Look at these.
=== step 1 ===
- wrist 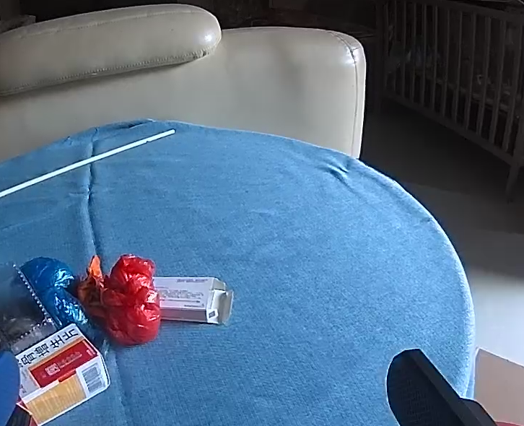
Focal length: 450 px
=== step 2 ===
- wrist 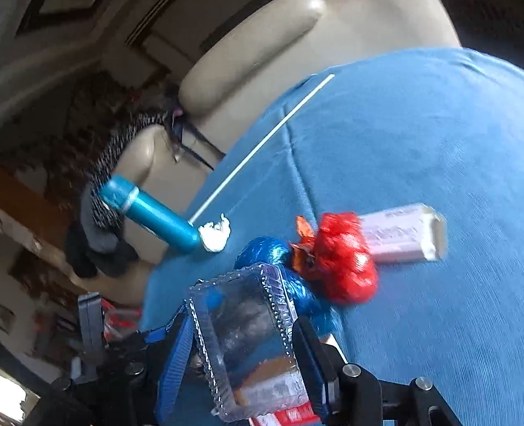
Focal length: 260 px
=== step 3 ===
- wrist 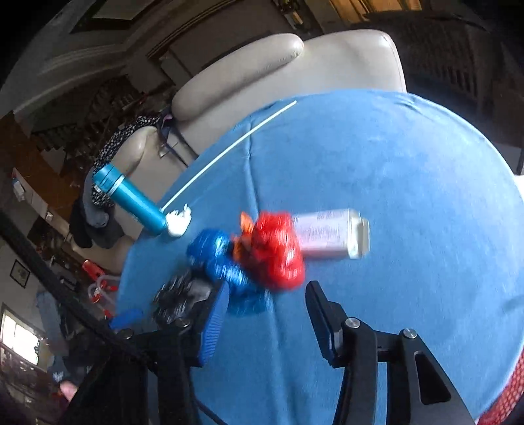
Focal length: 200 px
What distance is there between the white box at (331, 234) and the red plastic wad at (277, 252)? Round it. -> roughly 6 cm
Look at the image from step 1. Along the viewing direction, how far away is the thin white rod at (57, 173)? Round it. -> roughly 73 cm
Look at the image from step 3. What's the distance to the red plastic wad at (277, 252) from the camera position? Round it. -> roughly 18 cm
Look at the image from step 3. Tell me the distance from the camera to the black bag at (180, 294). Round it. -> roughly 22 cm
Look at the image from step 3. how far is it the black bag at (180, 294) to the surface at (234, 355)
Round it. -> roughly 10 cm
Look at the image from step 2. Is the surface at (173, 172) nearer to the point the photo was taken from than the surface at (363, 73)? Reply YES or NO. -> NO
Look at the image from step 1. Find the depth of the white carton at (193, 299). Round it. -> roughly 42 cm
